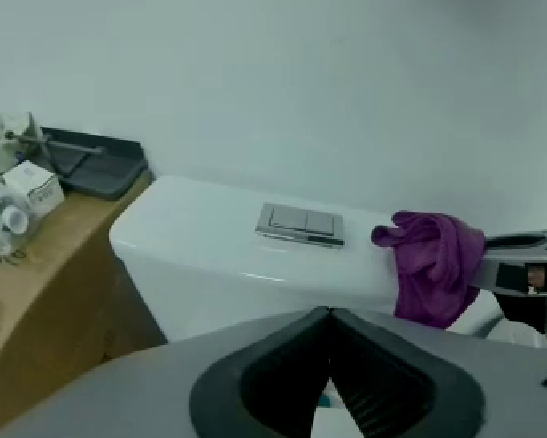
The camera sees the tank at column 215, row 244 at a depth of 23.2 centimetres.
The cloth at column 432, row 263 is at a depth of 15.6 centimetres.
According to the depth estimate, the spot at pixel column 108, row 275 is 37.4 centimetres from the camera.
